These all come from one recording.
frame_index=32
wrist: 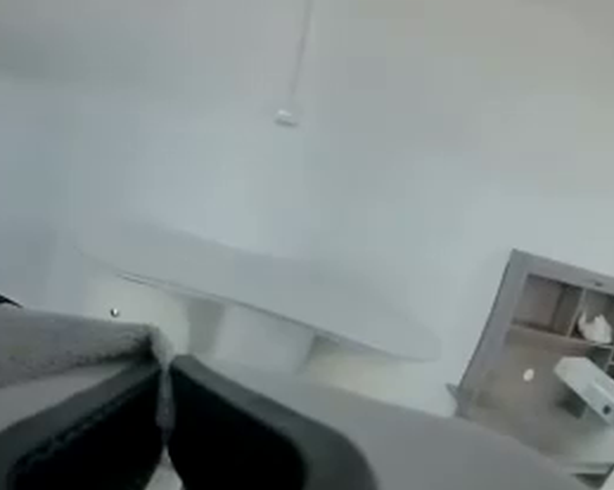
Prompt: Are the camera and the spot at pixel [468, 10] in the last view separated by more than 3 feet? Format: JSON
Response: {"result": true}

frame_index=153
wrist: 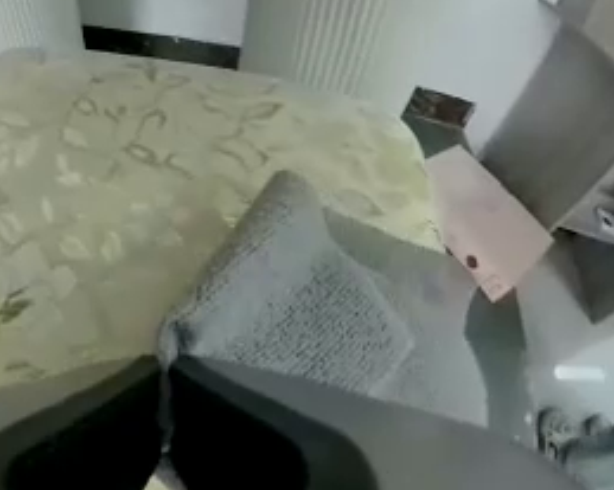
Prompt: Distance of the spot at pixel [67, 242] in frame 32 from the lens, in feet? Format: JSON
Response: {"result_ft": 4.9}

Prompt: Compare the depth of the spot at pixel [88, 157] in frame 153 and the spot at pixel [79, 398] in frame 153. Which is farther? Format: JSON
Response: {"result": "spot at pixel [88, 157] in frame 153"}

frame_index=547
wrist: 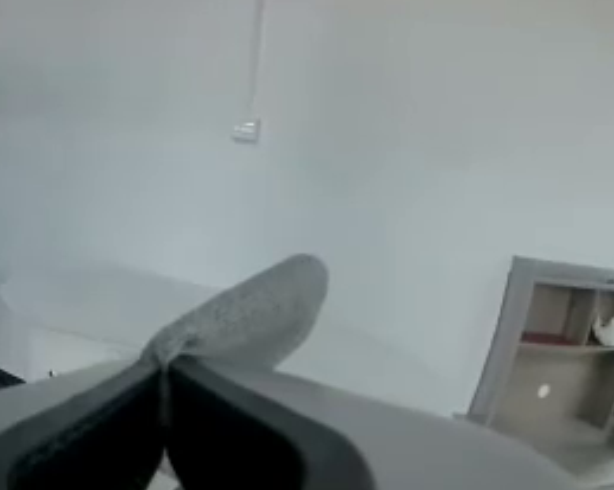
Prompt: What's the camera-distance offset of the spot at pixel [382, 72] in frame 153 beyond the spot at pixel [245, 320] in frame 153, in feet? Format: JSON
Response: {"result_ft": 1.1}

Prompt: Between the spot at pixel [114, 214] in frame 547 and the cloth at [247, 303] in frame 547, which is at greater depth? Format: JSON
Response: {"result": "spot at pixel [114, 214] in frame 547"}

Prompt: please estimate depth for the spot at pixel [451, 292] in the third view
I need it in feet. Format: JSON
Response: {"result_ft": 4.7}

